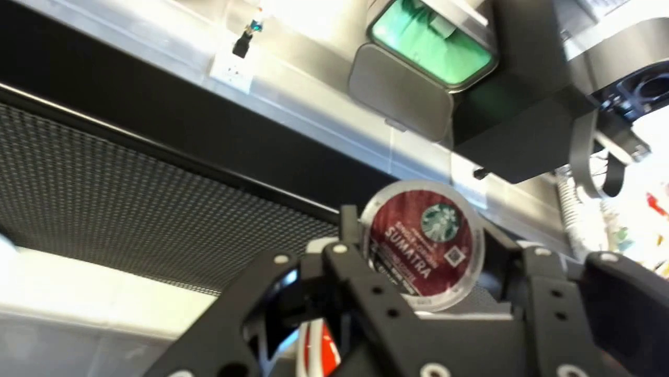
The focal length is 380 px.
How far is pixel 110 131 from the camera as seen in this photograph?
197 millimetres

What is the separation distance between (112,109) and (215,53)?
49.3 cm

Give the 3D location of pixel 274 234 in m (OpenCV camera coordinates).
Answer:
(-0.049, 0.035, 0.300)

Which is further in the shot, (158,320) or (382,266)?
(158,320)

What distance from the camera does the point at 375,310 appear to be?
3.49 inches

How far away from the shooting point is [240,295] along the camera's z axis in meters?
0.100

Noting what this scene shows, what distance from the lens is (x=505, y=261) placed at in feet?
0.406

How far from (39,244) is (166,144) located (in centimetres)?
28.0

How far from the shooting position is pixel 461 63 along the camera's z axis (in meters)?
0.712

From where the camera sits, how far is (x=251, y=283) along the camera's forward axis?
0.106 m

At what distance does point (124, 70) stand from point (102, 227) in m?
0.171

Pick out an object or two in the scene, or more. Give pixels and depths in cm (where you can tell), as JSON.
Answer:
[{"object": "dark mesh panel", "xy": [130, 210]}, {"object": "coffee pod", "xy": [426, 240], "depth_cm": 14.7}]

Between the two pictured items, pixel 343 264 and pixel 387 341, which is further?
pixel 343 264

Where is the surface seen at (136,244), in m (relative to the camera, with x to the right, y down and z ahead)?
(-0.186, 0.050, 0.354)

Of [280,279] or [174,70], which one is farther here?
[174,70]

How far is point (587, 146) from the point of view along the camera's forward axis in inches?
25.38

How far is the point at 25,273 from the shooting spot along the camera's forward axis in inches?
16.13

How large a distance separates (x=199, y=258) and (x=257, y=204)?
0.155 meters
